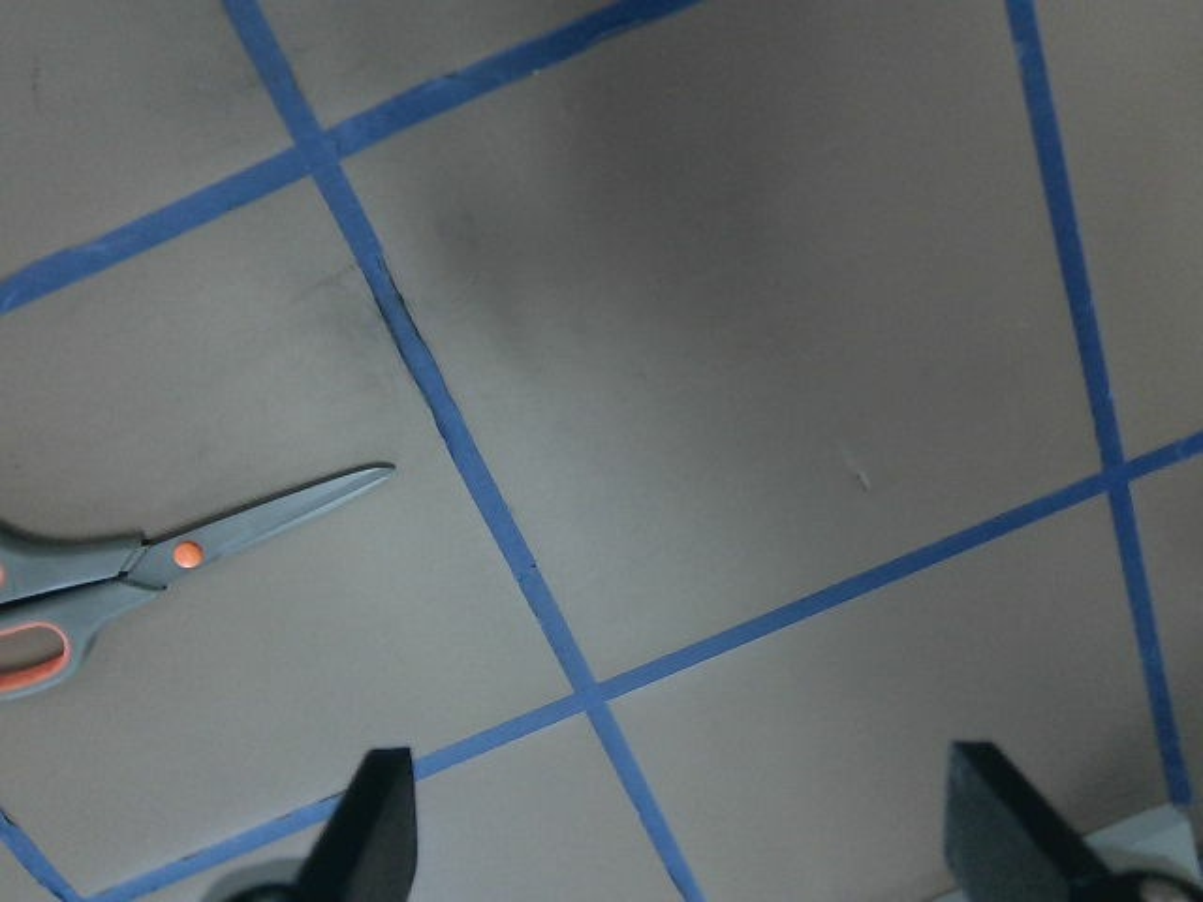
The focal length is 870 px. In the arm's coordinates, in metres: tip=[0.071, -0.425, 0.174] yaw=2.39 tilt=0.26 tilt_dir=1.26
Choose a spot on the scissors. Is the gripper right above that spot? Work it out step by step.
Scissors: at (64, 590)
Spot straight below the gripper: (584, 445)
Error right in the picture ≈ -0.193 m
Error up in the picture ≈ -0.045 m
Picture right, in the arm's axes = (cos(yaw), sin(yaw)) = (cos(2.39), sin(2.39)) = (-0.731, 0.683)
Picture up, in the arm's axes = (-sin(yaw), cos(yaw)) = (-0.683, -0.731)
Move = error right · picture right + error up · picture up = -0.193 · (-0.731, 0.683) + (-0.045) · (-0.683, -0.731) = (0.172, -0.099) m
Goal = tip + move = (0.071, -0.425) + (0.172, -0.099) = (0.243, -0.524) m
Length of the move = √(0.172² + (-0.099)²) = 0.198 m
Lined up (within 0.02 m)? 0.198 ≥ 0.02, so no
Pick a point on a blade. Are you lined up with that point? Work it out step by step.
Blade: at (222, 536)
Spot straight below the gripper: (584, 445)
Error right in the picture ≈ -0.135 m
Error up in the picture ≈ -0.028 m
Picture right, in the arm's axes = (cos(yaw), sin(yaw)) = (cos(2.39), sin(2.39)) = (-0.731, 0.683)
Picture up, in the arm's axes = (-sin(yaw), cos(yaw)) = (-0.683, -0.731)
Move = error right · picture right + error up · picture up = -0.135 · (-0.731, 0.683) + (-0.028) · (-0.683, -0.731) = (0.118, -0.072) m
Goal = tip + move = (0.071, -0.425) + (0.118, -0.072) = (0.189, -0.497) m
Length of the move = √(0.118² + (-0.072)²) = 0.138 m
Lined up (within 0.02 m)? 0.138 ≥ 0.02, so no
